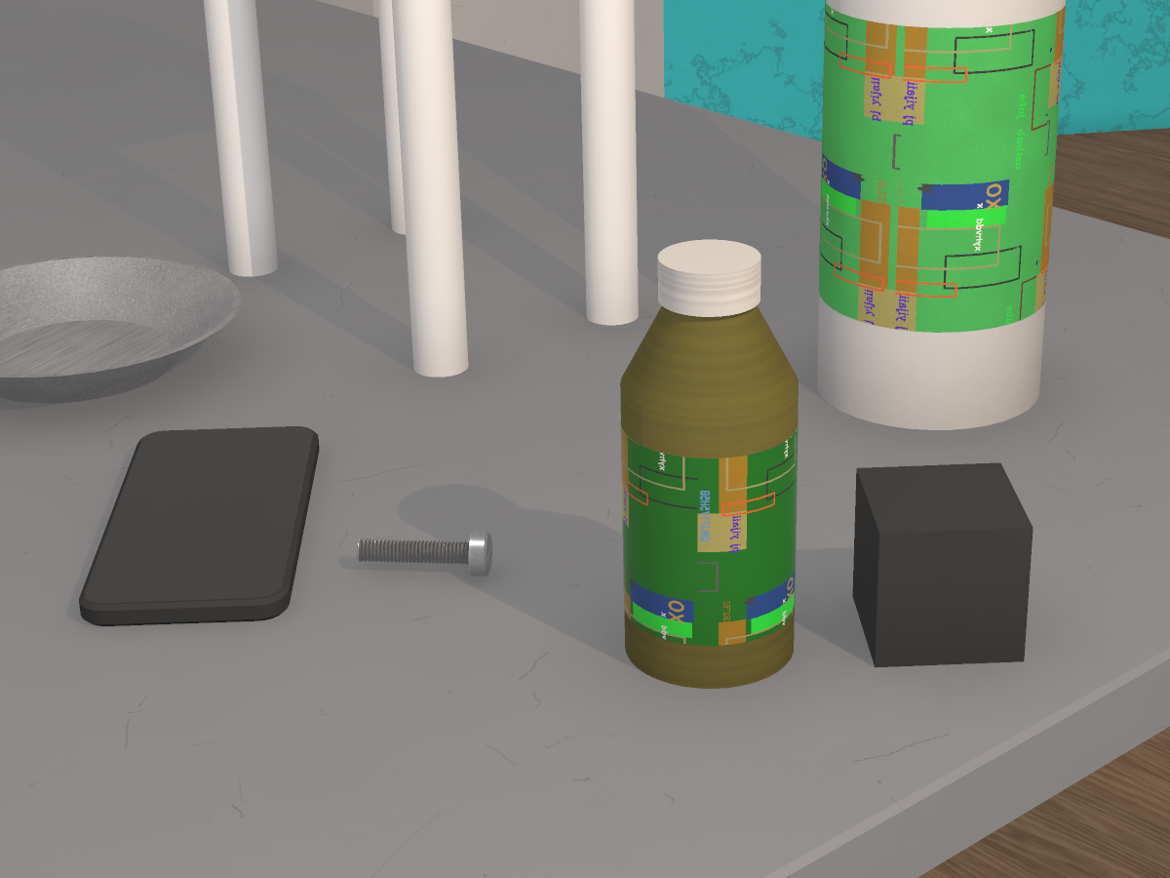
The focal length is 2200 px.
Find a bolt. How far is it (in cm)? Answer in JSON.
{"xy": [432, 551], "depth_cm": 73.5}
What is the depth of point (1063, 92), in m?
3.639
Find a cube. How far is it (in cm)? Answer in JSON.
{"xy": [941, 565], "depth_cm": 66.2}
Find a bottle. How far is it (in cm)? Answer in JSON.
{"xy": [709, 477], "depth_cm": 63.8}
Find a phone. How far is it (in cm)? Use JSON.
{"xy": [204, 528], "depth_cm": 75.6}
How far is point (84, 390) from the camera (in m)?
0.873
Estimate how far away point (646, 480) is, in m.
0.647
